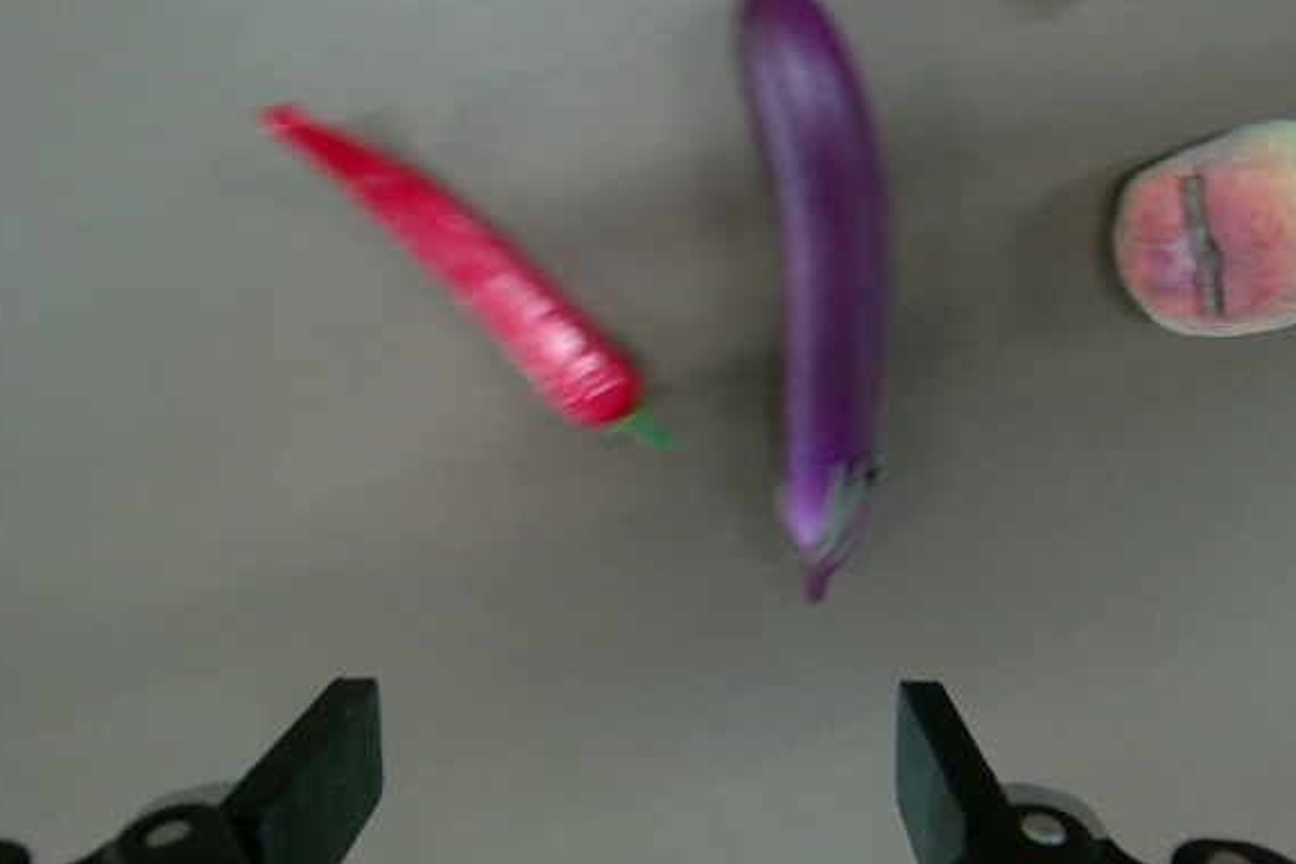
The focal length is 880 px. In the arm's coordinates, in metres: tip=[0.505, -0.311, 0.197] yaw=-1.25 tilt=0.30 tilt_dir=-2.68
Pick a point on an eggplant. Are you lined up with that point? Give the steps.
Eggplant: pixel (815, 270)
Going straight down, the gripper lands at: (647, 333)
Gap right in the picture ~ 0.062 m
Gap up in the picture ~ 0.033 m
Picture right, in the arm's axes = (cos(yaw), sin(yaw)) = (cos(-1.25), sin(-1.25)) = (0.315, -0.949)
Picture up, in the arm's axes = (-sin(yaw), cos(yaw)) = (0.949, 0.315)
Move = gap right * picture right + gap up * picture up = 0.062 * (0.315, -0.949) + 0.033 * (0.949, 0.315) = (0.051, -0.048) m
Target = tip + move = (0.505, -0.311) + (0.051, -0.048) = (0.556, -0.359) m
Distance to move = sqrt(0.051**2 + (-0.048)**2) = 0.070 m
Lined up (within 0.02 m)? 0.070 >= 0.02, so no
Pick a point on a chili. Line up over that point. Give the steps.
Chili: pixel (467, 270)
Going straight down, the gripper lands at: (647, 333)
Gap right in the picture ~ -0.066 m
Gap up in the picture ~ 0.033 m
Picture right, in the arm's axes = (cos(yaw), sin(yaw)) = (cos(-1.25), sin(-1.25)) = (0.315, -0.949)
Picture up, in the arm's axes = (-sin(yaw), cos(yaw)) = (0.949, 0.315)
Move = gap right * picture right + gap up * picture up = -0.066 * (0.315, -0.949) + 0.033 * (0.949, 0.315) = (0.011, 0.073) m
Target = tip + move = (0.505, -0.311) + (0.011, 0.073) = (0.516, -0.238) m
Distance to move = sqrt(0.011**2 + 0.073**2) = 0.074 m
Already lined up (within 0.02 m)? 0.074 >= 0.02, so no
